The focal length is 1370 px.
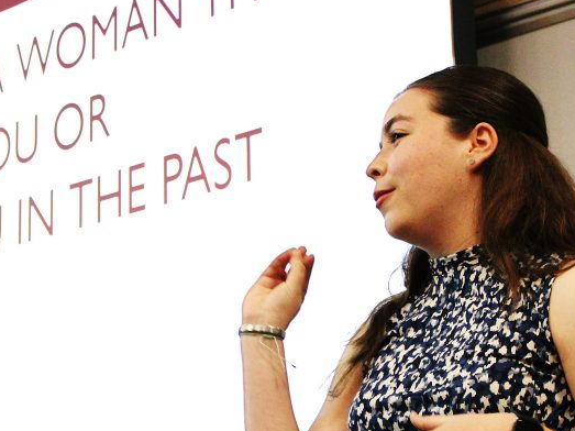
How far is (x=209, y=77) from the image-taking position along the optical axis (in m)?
2.51

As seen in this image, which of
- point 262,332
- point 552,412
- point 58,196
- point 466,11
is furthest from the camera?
point 58,196

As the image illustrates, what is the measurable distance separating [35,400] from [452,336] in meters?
1.57

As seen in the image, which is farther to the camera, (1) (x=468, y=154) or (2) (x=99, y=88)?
(2) (x=99, y=88)

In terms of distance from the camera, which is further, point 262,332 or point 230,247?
point 230,247

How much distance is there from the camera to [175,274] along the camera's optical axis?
2448mm

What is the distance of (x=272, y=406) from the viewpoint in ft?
4.06

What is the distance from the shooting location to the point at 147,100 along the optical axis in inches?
102

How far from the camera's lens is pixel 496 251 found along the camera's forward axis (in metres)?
1.16

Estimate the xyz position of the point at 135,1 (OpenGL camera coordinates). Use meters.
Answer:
(-0.30, 0.42, -2.69)

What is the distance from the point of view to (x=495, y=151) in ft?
4.02

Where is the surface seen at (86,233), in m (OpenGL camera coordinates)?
(-0.39, -0.03, -2.62)

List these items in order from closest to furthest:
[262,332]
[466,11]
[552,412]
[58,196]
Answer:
[552,412] → [262,332] → [466,11] → [58,196]

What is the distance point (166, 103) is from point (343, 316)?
0.62 meters

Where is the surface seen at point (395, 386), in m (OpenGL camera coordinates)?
(0.09, -0.14, -1.13)

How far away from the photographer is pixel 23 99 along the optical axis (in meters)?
2.82

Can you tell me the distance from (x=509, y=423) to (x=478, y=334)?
172 mm

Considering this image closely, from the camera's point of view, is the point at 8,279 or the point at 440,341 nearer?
the point at 440,341

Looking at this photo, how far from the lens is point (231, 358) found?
2.32 metres

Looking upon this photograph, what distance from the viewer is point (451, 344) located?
3.72 feet

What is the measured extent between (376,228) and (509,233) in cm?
102

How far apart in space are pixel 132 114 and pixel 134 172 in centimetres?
12

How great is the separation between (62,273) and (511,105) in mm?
1529
